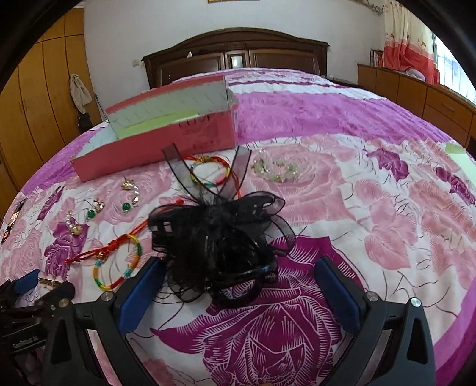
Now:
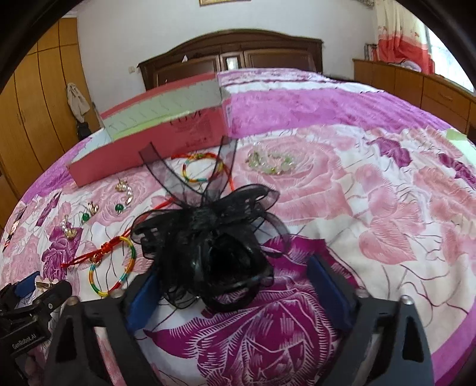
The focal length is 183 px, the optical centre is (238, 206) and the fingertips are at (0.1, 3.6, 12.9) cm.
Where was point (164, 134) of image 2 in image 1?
[172, 135]
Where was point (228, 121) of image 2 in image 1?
[234, 126]
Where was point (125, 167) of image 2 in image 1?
[130, 165]
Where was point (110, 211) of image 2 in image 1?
[117, 209]
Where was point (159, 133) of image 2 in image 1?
[167, 134]
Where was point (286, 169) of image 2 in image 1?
[290, 178]
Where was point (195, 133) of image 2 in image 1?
[202, 136]
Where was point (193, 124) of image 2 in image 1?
[201, 127]
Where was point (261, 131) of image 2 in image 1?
[265, 137]
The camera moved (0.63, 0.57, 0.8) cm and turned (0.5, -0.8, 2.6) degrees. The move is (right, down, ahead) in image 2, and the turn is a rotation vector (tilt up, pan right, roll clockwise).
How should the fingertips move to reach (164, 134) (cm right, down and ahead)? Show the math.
Match in image 1: (172, 135)
Lens distortion: too large to triangulate
Depth by eye ≈ 19.1 cm
Right of the camera ≈ -8.7 cm
Down from the camera ≈ -8.4 cm
From the fingertips = (right, down, depth) − fingertips = (-8.7, -8.4, 19.1) − (0.1, 3.6, 12.9) = (-8.8, -12.0, 6.2) cm
If I closed now, would that point be between the fingertips? no
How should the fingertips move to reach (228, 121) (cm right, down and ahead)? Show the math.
Match in image 1: (234, 126)
Lens distortion: small
Without the rotation = (234, 126) rotated by (-0.5, 0.8, -2.6) degrees = (233, 128)
Shift in y = 128 − 121 = 7 px, too small to triangulate
Depth by eye ≈ 20.4 cm
Right of the camera ≈ -1.3 cm
Down from the camera ≈ -10.2 cm
From the fingertips = (right, down, depth) − fingertips = (-1.3, -10.2, 20.4) − (0.1, 3.6, 12.9) = (-1.4, -13.8, 7.5) cm
If I closed now, would that point be between the fingertips? no
